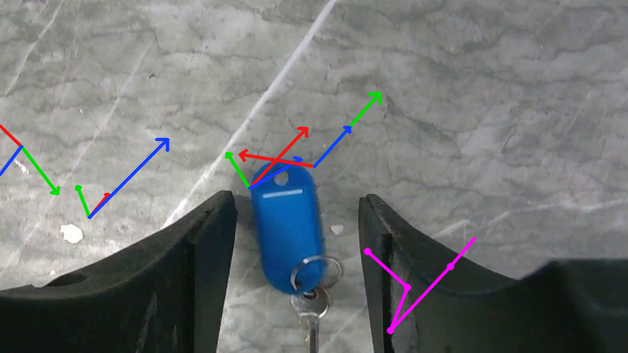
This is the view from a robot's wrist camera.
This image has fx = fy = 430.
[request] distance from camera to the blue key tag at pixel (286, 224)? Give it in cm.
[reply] Approximately 14.9 cm.
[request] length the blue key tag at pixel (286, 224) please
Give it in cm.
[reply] Approximately 4.9 cm.
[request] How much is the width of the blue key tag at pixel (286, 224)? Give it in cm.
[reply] Approximately 2.3 cm.
